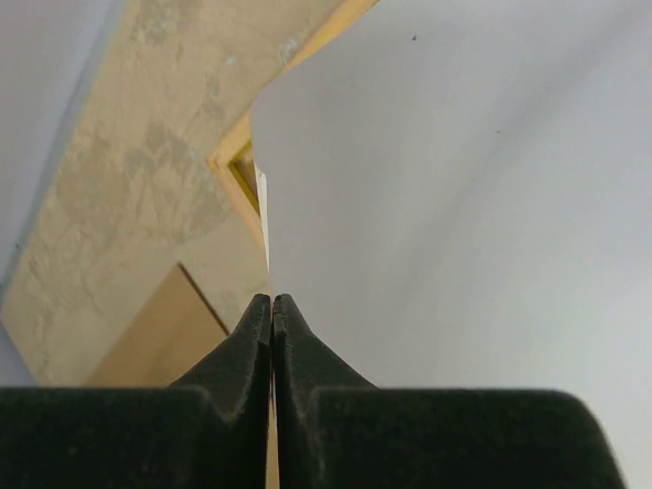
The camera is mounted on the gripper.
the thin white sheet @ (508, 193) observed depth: 228 millimetres
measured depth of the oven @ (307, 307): No oven visible
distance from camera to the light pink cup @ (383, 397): Not found
